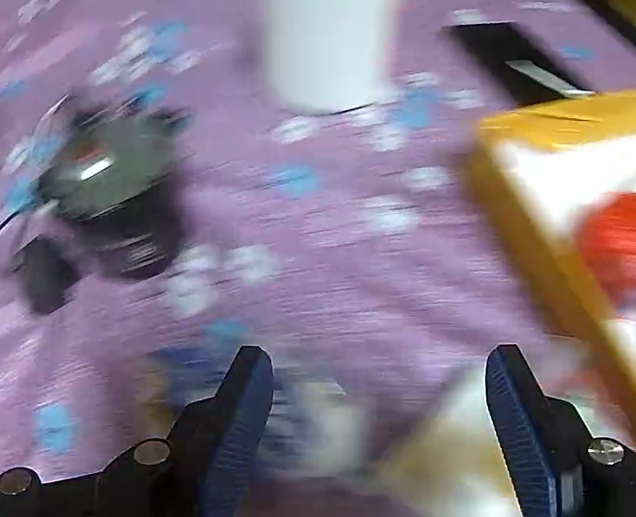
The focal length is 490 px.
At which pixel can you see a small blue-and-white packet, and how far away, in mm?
(315,417), 189 mm

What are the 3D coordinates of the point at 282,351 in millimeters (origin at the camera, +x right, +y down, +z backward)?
(-15, 39, -205)

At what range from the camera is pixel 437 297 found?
0.22 m

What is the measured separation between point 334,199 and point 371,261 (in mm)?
43

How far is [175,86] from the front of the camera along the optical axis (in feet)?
1.04

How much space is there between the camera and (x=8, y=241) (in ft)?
0.77

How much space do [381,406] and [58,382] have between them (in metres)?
0.14

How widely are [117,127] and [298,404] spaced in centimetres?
14.4

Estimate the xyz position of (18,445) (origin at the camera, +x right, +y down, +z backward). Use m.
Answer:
(-0.131, 0.081, -0.174)

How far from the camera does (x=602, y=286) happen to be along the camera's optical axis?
0.693ft

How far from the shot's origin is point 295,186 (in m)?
0.26

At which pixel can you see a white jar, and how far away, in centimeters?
(331, 9), 24.1 centimeters

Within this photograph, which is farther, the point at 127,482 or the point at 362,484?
the point at 362,484

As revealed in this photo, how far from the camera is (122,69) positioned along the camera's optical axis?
0.33 m

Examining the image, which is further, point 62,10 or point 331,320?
point 62,10

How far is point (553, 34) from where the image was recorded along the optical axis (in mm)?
379

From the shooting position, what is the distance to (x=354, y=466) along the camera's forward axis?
178 millimetres

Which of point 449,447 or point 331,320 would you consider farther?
point 331,320

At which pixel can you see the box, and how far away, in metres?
[543,217], 0.202 metres

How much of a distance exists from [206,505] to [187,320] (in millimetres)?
149
